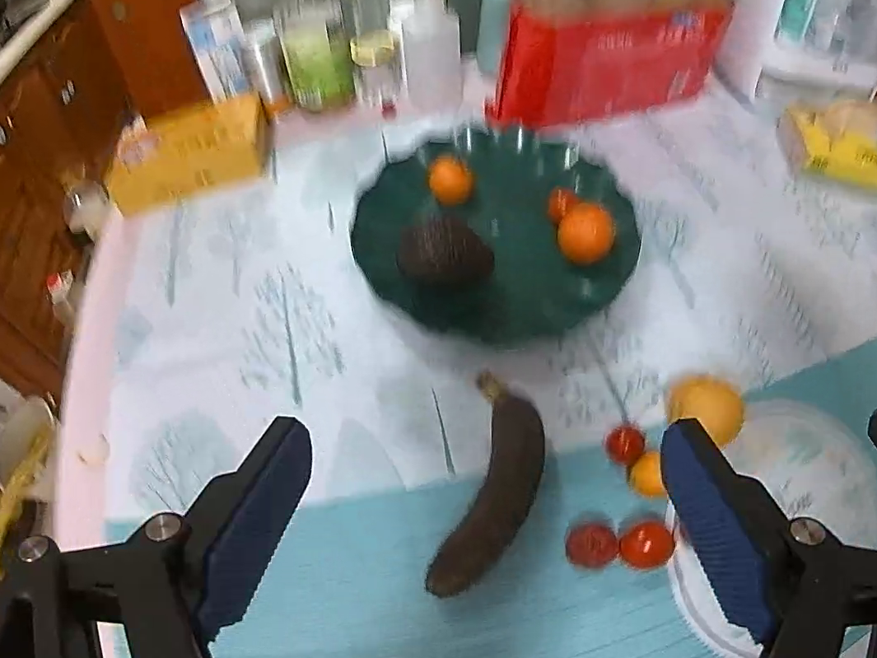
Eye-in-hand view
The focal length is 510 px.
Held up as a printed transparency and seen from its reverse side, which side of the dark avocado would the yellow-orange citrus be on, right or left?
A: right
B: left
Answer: B
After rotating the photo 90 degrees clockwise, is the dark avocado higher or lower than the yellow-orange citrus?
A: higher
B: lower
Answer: A
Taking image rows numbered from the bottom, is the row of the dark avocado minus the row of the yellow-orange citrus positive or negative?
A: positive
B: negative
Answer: A
